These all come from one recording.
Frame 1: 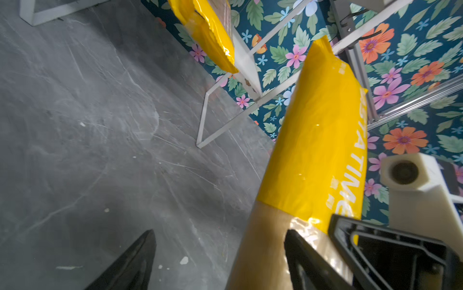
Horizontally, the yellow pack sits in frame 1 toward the right.
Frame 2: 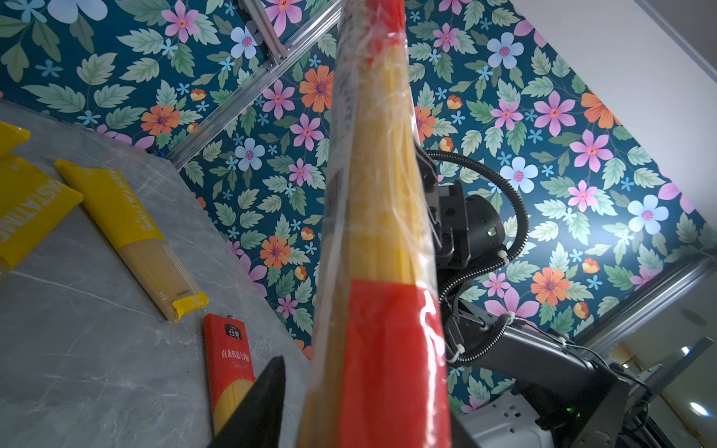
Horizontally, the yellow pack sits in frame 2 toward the left.
